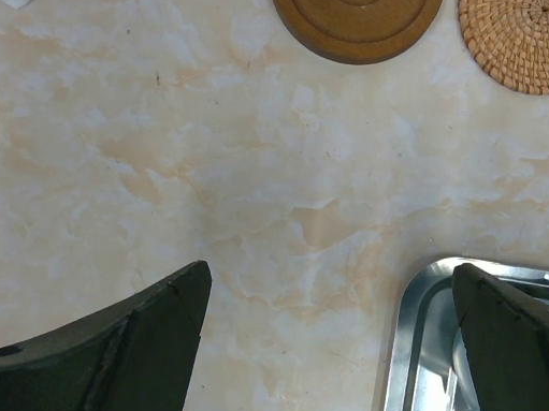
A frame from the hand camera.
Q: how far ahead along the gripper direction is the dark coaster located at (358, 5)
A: About 18.5 cm
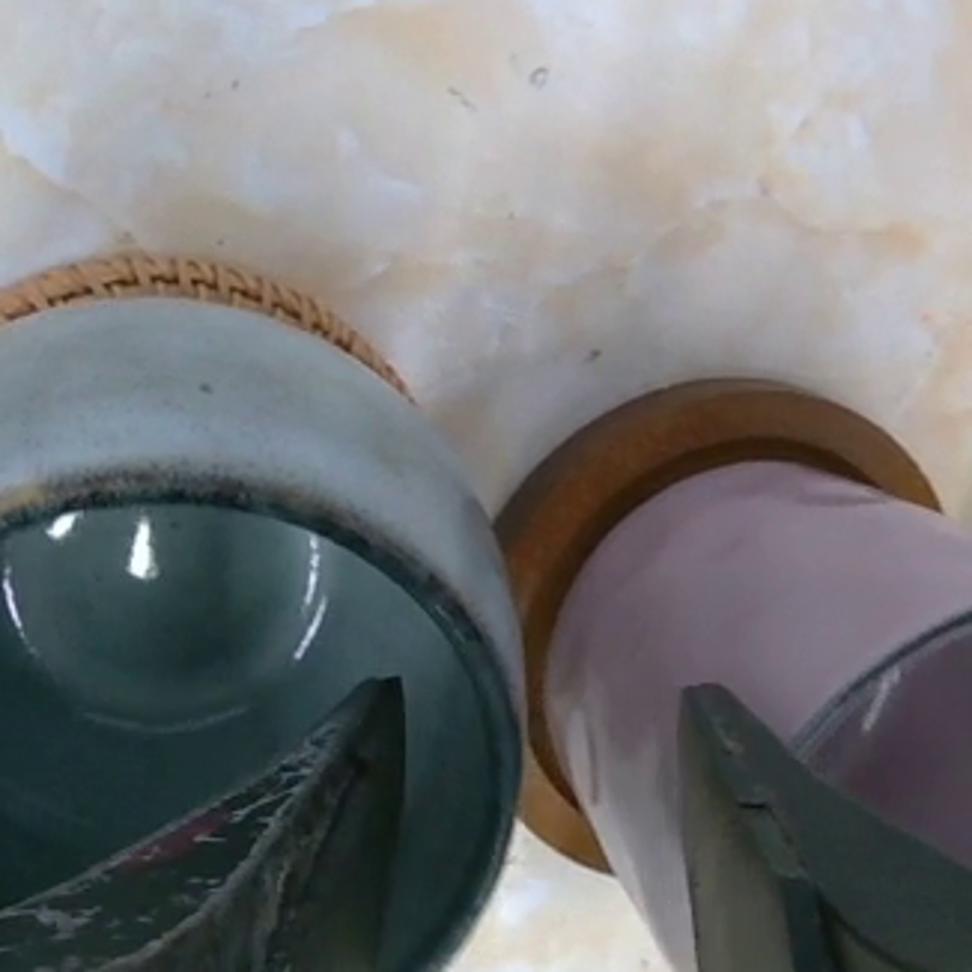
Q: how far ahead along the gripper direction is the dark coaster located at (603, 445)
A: About 7.2 cm
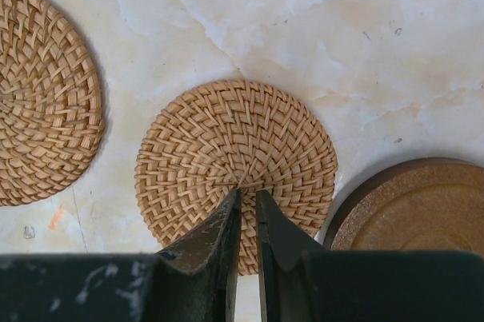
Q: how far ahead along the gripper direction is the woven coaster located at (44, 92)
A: About 3.3 cm
